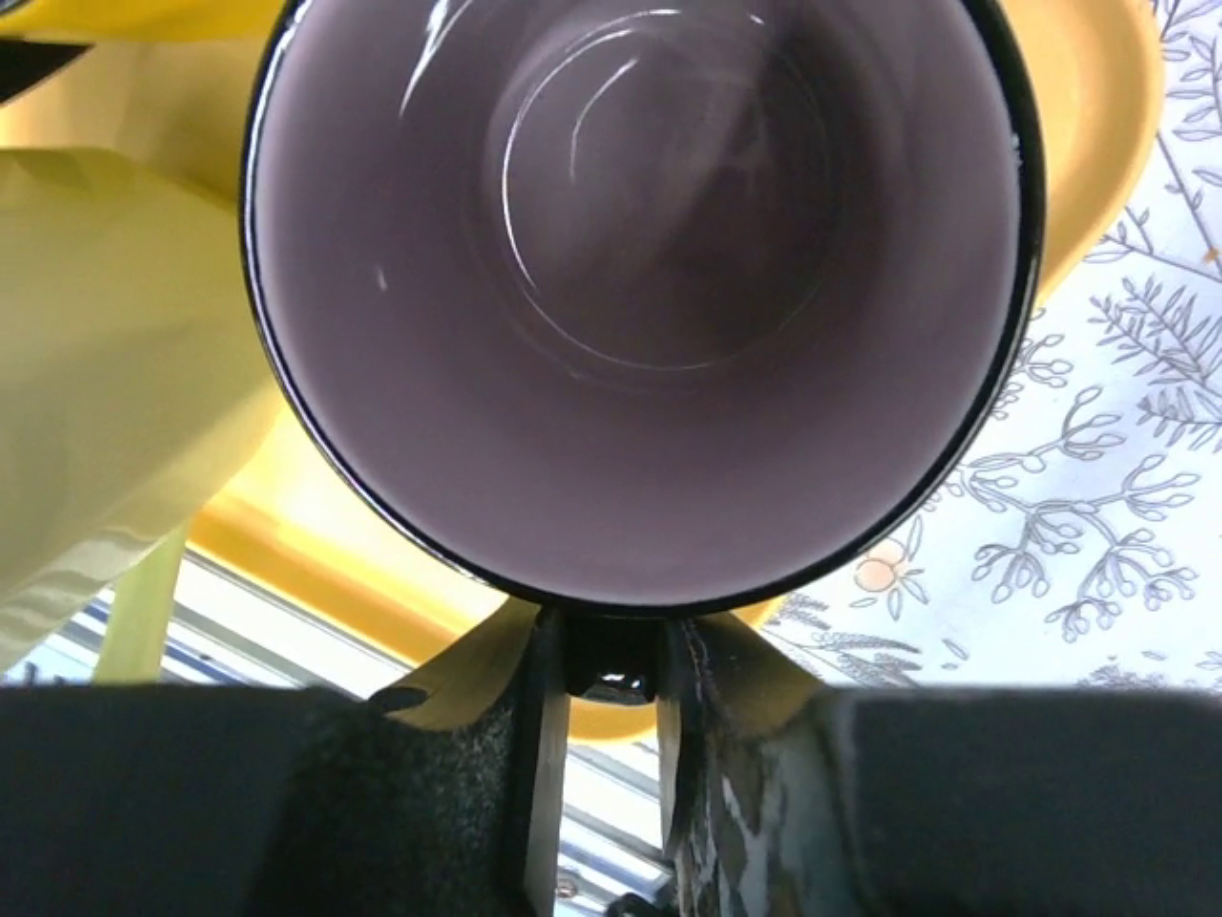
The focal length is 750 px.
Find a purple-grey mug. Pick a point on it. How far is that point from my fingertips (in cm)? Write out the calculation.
Where the fingertips would meet: pixel (614, 561), depth ≈ 14.9 cm
Purple-grey mug: pixel (642, 295), depth ≈ 13.4 cm
Forward = object depth − fingertip depth = 13.4 − 14.9 = -1.5 cm
Right of the fingertips ≈ 0.5 cm
Down from the fingertips ≈ -4.9 cm
Distance = √(forward² + right² + down²) = √((-1.5)² + 0.5² + (-4.9)²) = 5.1 cm
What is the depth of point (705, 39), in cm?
11.7
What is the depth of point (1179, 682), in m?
0.197
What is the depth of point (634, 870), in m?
0.269
